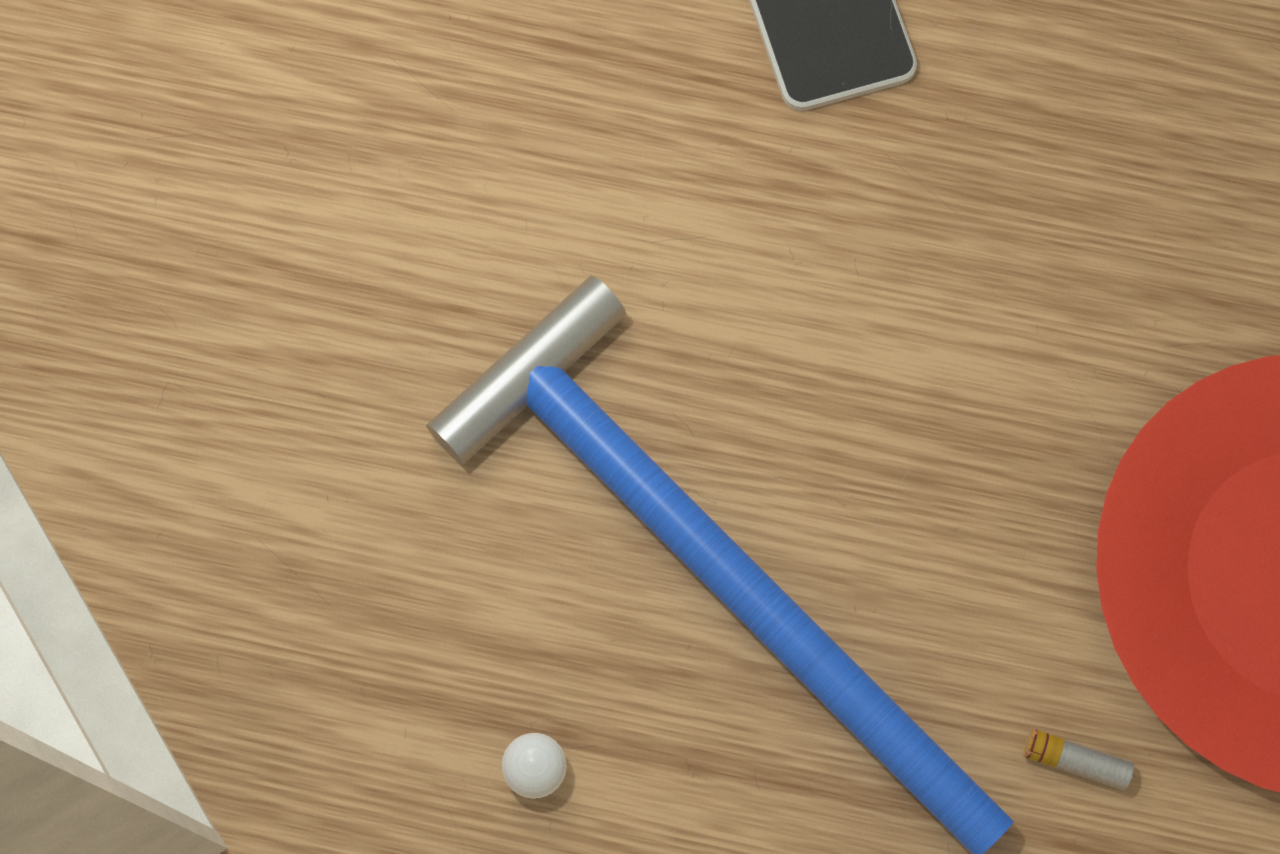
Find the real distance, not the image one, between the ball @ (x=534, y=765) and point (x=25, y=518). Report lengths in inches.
That's roughly 10.8 inches.

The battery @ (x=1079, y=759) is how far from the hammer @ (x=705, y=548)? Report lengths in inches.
7.9 inches

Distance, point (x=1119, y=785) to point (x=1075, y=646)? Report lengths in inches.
Estimated: 2.8 inches.

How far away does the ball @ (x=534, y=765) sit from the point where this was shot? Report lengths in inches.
I'd say 40.1 inches.

